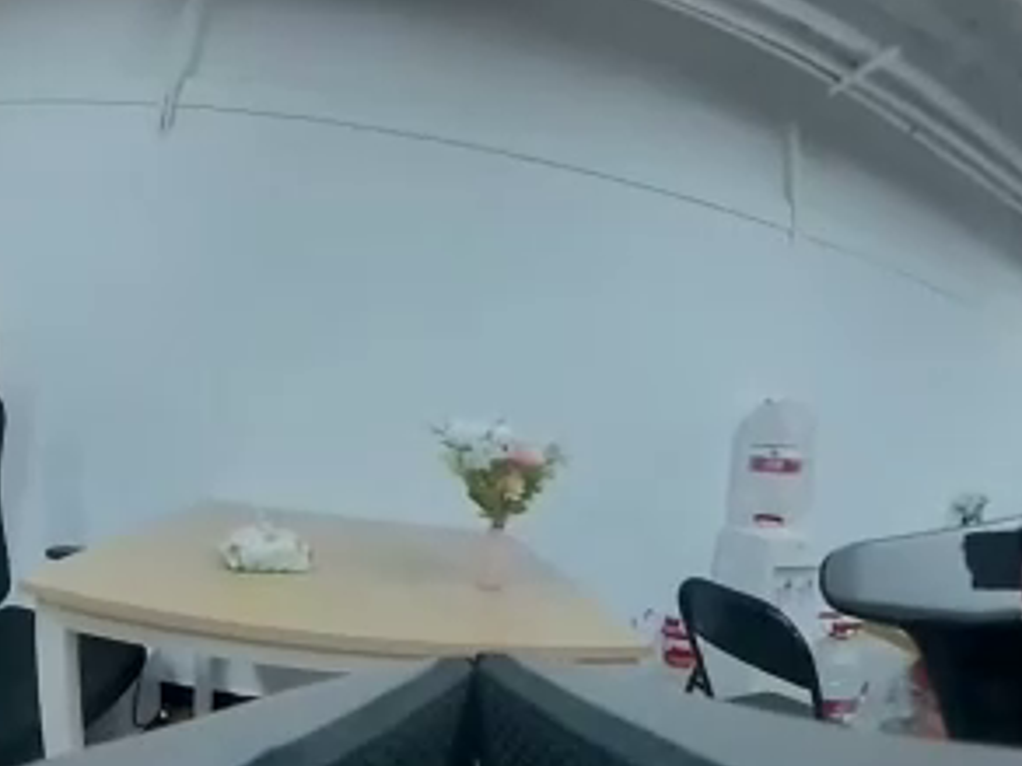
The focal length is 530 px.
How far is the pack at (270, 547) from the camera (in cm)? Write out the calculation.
Physical span ≈ 16.2 cm
Edges: (222, 547), (309, 547)
Span in pixels = 309 − 222 = 87 px
Depth = focal length × physical span / span in pixels = 530 × 16.2 / 87 = 98.7 cm
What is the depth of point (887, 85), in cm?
174.4
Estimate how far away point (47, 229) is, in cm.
150.4
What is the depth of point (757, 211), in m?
2.060
